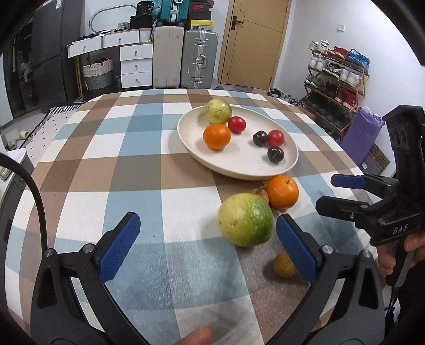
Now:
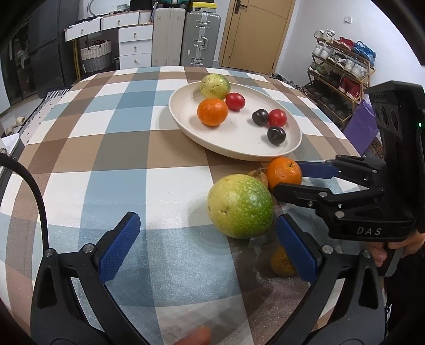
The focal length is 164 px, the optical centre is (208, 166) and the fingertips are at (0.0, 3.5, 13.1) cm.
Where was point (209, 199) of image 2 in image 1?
[219, 215]
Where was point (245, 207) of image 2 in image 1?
[250, 220]
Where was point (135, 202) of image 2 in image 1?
[152, 219]
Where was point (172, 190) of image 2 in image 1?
[185, 208]
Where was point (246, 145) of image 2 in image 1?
[248, 166]
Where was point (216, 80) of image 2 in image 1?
[219, 105]
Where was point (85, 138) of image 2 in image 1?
[99, 160]
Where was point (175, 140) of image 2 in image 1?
[185, 163]
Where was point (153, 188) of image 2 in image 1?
[168, 207]
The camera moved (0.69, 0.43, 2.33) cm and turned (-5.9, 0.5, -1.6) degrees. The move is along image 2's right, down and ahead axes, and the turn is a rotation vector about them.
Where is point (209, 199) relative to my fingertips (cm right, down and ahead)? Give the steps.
Match in image 1: (219, 215)
Lens distortion: small
Corrected for the turn = (219, 215) rotated by (5.9, -0.5, 1.6) degrees = (216, 197)
Shift in x = 216 - 209 = 7 px, too small to triangulate
Depth ≈ 11.3 cm
Right of the camera = (x - centre x) * depth / focal length = (209 - 208) * 11.3 / 164 = 0.1 cm
Down from the camera = (y - centre y) * depth / focal length = (199 - 166) * 11.3 / 164 = 2.3 cm
Offset = (right, down, depth) - fingertips = (0.1, 2.3, 11.3) - (0.0, 3.5, 13.1) = (0.1, -1.2, -1.8) cm
Between the fingers? maybe
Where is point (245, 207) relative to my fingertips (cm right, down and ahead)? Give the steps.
Match in image 1: (250, 220)
Lens distortion: small
Corrected for the turn = (250, 220) rotated by (5.9, -0.5, 1.6) degrees = (246, 203)
Shift in y = 203 - 207 = -4 px, too small to triangulate
Depth ≈ 9.8 cm
Right of the camera ≈ 2.3 cm
Down from the camera ≈ 2.6 cm
Offset = (right, down, depth) - fingertips = (2.3, 2.6, 9.8) - (0.0, 3.5, 13.1) = (2.3, -0.9, -3.3) cm
Between the fingers? maybe
